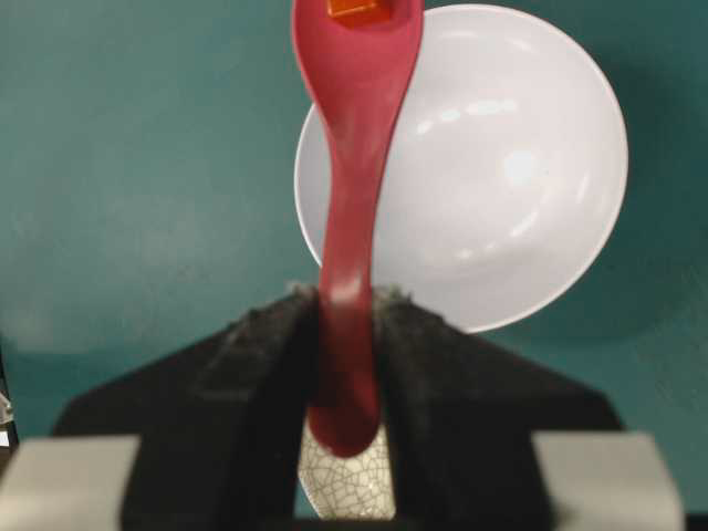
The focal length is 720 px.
Input: From where the camera stands, is the point at 205,377 or the point at 95,341 closer?
Output: point at 205,377
Input: the depth at the point at 678,318? Measure in cm. Leave out the unit.
Output: 35.1
Input: which of the point at 273,115 and the point at 502,242 does the camera see from farther away
Output: point at 273,115
